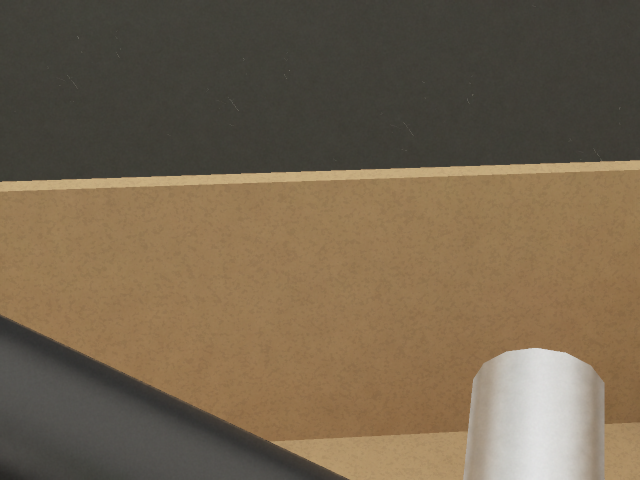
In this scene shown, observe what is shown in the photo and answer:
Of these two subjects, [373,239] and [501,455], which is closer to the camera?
[501,455]

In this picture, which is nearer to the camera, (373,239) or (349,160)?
(373,239)

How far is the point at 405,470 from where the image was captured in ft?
0.90

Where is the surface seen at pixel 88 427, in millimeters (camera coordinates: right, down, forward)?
(-33, 27, 166)

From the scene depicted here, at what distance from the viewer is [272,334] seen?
26.6cm

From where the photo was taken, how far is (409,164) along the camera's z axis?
2.193 feet

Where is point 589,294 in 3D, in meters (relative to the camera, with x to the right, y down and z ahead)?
(0.063, 0.013, 0.268)

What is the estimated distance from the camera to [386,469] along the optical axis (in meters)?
0.27

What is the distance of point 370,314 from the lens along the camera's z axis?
0.27m

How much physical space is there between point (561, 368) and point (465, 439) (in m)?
0.07

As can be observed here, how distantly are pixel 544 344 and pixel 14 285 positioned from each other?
12.4 centimetres

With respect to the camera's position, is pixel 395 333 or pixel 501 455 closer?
pixel 501 455

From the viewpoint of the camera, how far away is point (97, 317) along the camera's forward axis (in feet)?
0.85

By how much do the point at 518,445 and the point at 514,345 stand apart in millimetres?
64

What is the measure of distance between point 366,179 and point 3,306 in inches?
3.37

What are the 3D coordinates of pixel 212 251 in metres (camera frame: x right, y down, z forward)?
(-0.024, 0.003, 0.253)

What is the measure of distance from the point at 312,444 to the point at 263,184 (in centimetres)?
7.2

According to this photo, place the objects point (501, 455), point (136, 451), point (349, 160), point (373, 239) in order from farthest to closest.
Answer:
1. point (349, 160)
2. point (373, 239)
3. point (501, 455)
4. point (136, 451)

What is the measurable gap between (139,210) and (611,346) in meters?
0.12

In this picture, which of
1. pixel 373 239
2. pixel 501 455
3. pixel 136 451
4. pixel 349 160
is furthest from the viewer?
pixel 349 160

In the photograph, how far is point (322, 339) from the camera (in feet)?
0.88

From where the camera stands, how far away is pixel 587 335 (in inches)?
10.81

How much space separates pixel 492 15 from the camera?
0.61 metres
